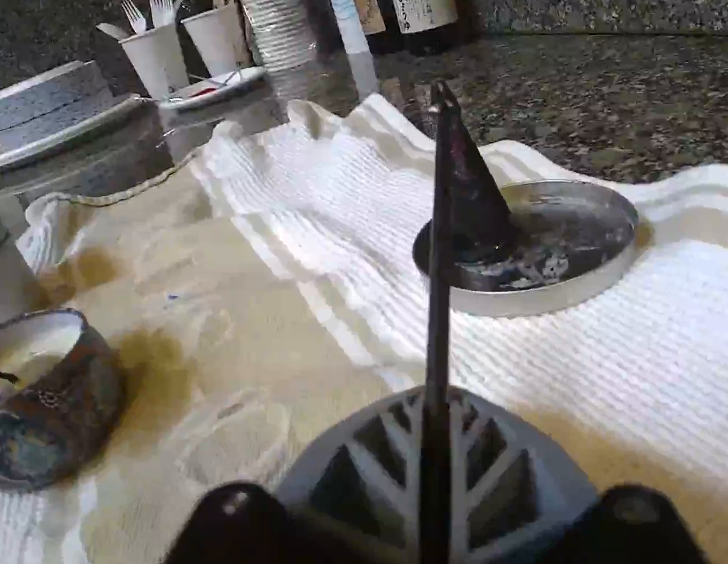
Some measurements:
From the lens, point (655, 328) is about 6 in away.
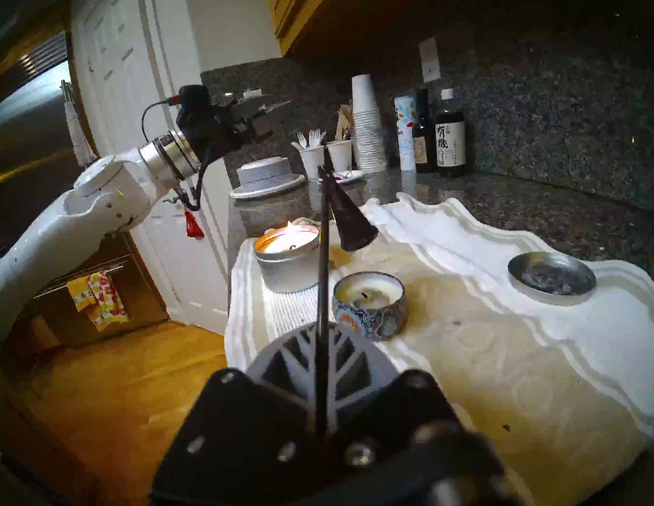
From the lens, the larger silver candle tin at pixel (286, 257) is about 11 in away.
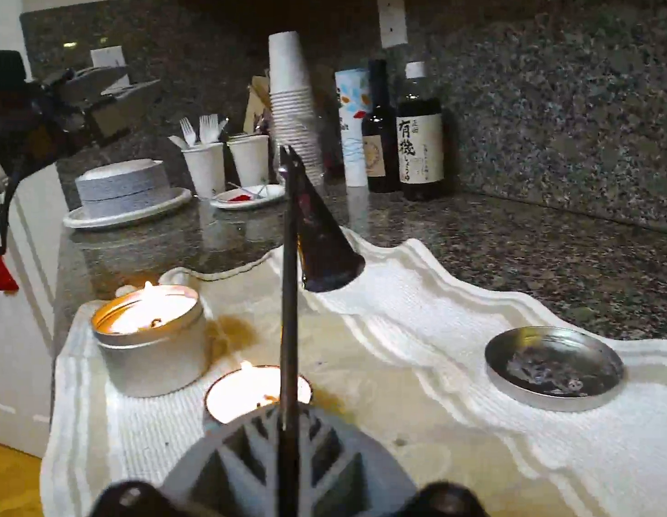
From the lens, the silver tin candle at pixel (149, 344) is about 11 in away.
